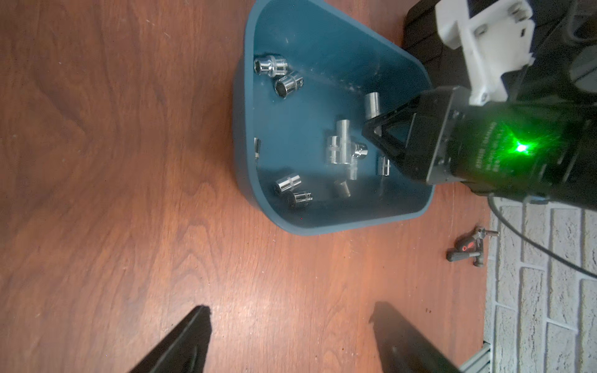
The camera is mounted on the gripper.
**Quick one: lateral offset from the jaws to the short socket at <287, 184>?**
Left by 0.3 in.

